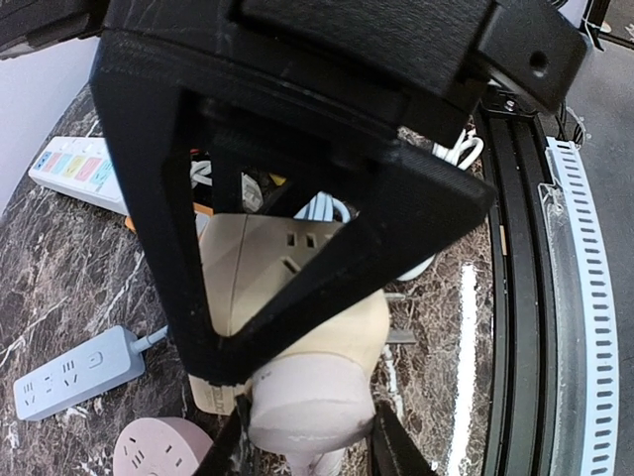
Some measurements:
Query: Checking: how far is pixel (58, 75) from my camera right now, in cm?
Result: 51.3 cm.
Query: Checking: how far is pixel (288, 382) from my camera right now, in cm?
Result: 7.8 cm.
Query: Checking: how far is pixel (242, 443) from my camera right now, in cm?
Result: 8.1 cm.
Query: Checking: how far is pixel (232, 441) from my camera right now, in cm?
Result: 7.7 cm.
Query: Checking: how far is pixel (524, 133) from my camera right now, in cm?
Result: 31.6 cm.
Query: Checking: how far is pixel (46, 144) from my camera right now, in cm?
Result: 48.2 cm.
